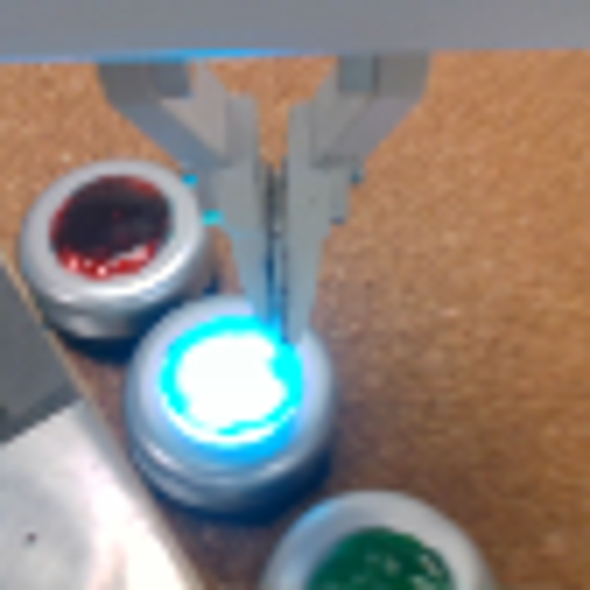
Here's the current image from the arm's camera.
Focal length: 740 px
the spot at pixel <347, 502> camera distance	22.0 centimetres
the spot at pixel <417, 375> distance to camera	27.8 centimetres
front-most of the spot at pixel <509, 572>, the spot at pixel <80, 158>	the spot at pixel <509, 572>
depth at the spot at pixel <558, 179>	32.5 centimetres
